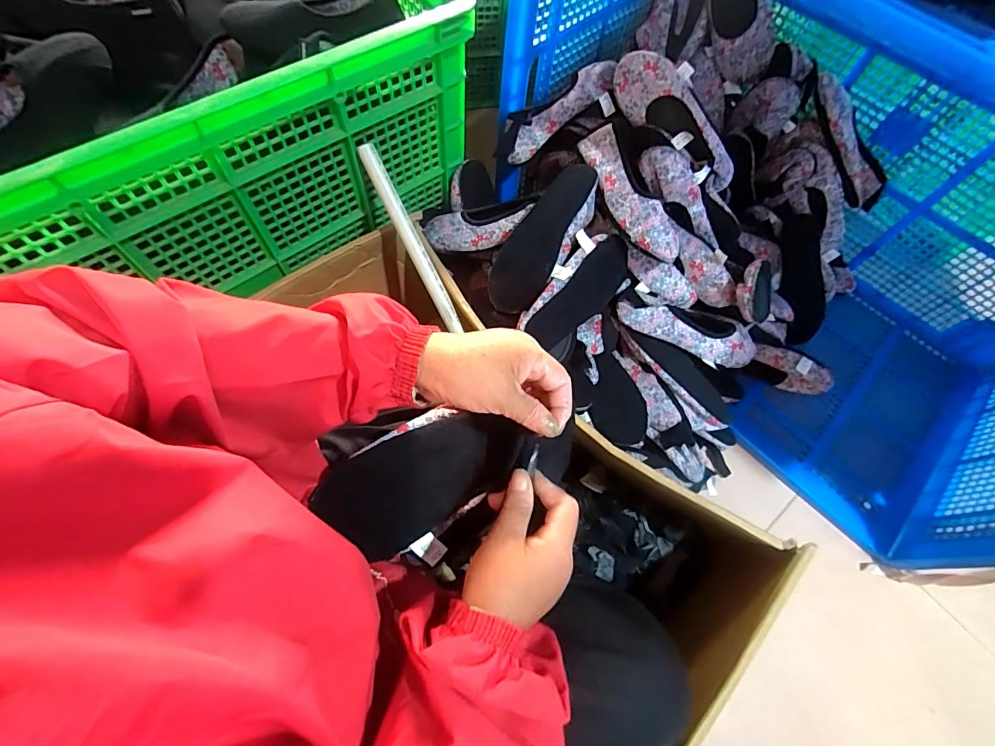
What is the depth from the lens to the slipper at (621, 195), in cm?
70.4
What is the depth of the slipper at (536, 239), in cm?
69.7
